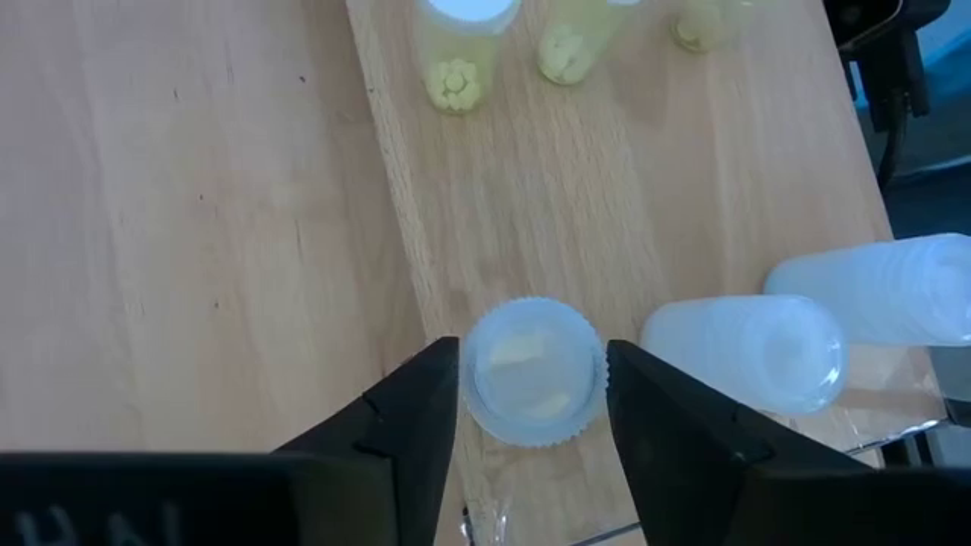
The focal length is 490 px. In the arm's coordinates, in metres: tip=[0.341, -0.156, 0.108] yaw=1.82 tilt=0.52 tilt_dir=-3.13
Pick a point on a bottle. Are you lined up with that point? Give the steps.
Bottle: pixel (891, 287)
Going straight down, the gripper lands at: (535, 362)
Offset right in the image ≈ 0.110 m
Offset up in the image ≈ 0.022 m
Image right, in the arm's axes = (cos(yaw), sin(yaw)) = (cos(1.82), sin(1.82)) = (-0.247, 0.969)
Image up, in the arm's axes = (-sin(yaw), cos(yaw)) = (-0.969, -0.247)
Move = offset right × image right + offset up × image up = 0.110 × (-0.247, 0.969) + 0.022 × (-0.969, -0.247) = (-0.048, 0.101) m
New position = tip + move = (0.341, -0.156) + (-0.048, 0.101) = (0.293, -0.055) m
Distance to move = √((-0.048)² + 0.101²) = 0.112 m
Lined up (within 0.02 m)? 0.112 ≥ 0.02, so no
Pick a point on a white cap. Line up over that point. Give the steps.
White cap: pixel (474, 23)
Going straight down, the gripper lands at: (535, 362)
Offset right in the image ≈ -0.014 m
Offset up in the image ≈ 0.085 m
Image right, in the arm's axes = (cos(yaw), sin(yaw)) = (cos(1.82), sin(1.82)) = (-0.247, 0.969)
Image up, in the arm's axes = (-sin(yaw), cos(yaw)) = (-0.969, -0.247)
Move = offset right × image right + offset up × image up = -0.014 × (-0.247, 0.969) + 0.085 × (-0.969, -0.247) = (-0.079, -0.035) m
New position = tip + move = (0.341, -0.156) + (-0.079, -0.035) = (0.262, -0.191) m
Distance to move = √((-0.079)² + (-0.035)²) = 0.086 m
Lined up already (within 0.02 m)? 0.086 ≥ 0.02, so no
